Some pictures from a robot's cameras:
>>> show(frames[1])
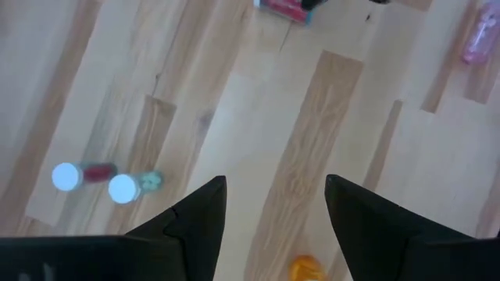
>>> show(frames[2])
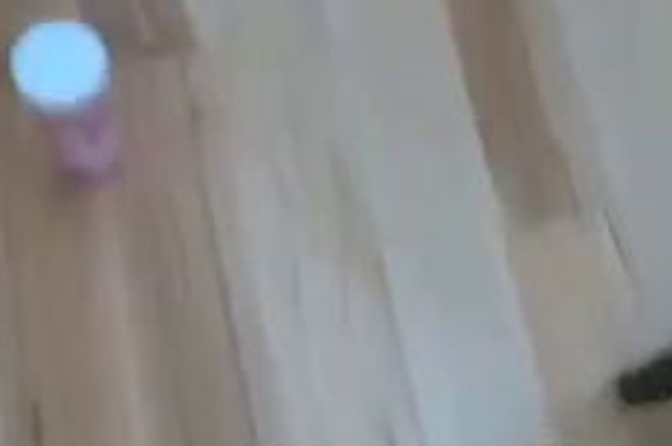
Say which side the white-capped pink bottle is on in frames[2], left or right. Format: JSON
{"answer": "left"}
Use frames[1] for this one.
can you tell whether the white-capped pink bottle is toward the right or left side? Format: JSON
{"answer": "right"}
